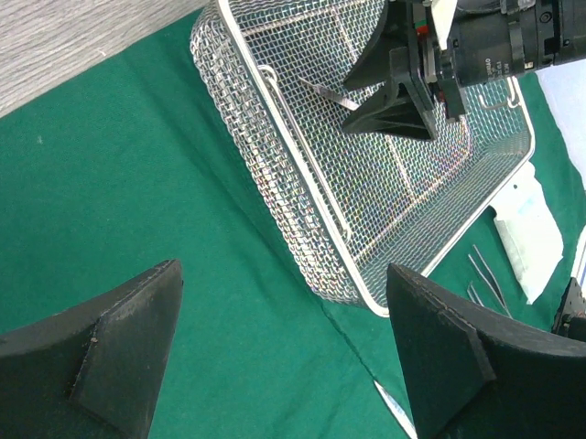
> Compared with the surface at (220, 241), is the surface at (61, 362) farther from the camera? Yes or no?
No.
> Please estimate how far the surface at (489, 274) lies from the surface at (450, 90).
12 inches.
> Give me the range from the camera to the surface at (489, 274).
20 inches.
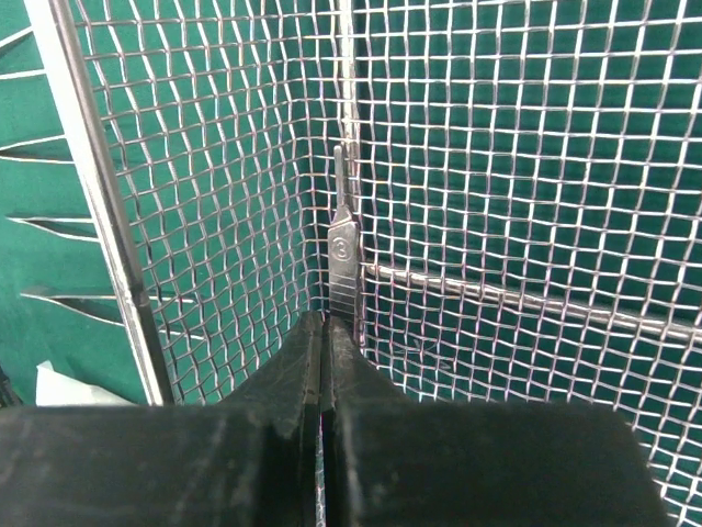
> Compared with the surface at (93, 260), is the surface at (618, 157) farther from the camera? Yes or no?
No.
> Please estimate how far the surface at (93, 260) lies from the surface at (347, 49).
6 inches.
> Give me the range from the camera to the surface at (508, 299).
5 inches.
